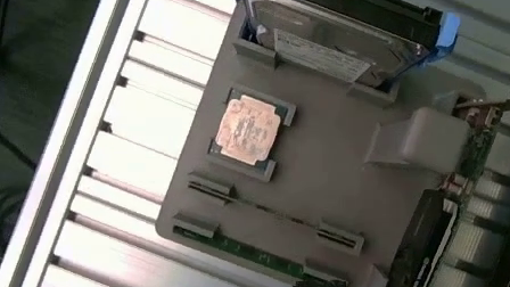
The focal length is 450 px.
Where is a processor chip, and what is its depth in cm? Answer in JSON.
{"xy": [249, 124], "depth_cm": 34.8}
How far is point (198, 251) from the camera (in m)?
0.371
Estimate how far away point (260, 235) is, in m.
0.362
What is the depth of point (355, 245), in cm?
34.3
